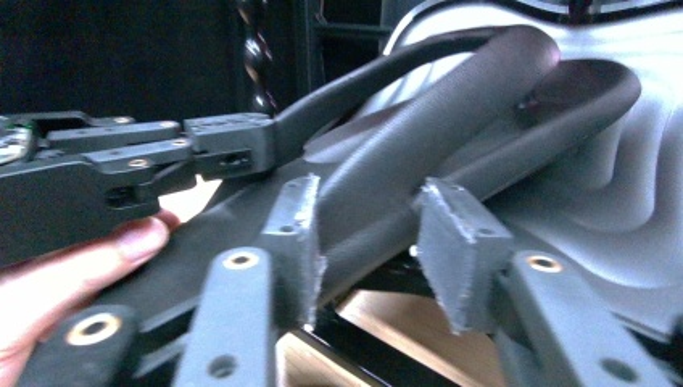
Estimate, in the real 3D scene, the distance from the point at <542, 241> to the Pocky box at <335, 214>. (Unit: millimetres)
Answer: not in frame
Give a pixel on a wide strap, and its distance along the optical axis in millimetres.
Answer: <435, 121>, 111 millimeters
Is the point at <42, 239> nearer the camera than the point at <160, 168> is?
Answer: yes
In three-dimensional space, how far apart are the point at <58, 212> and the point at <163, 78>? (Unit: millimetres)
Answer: 1198
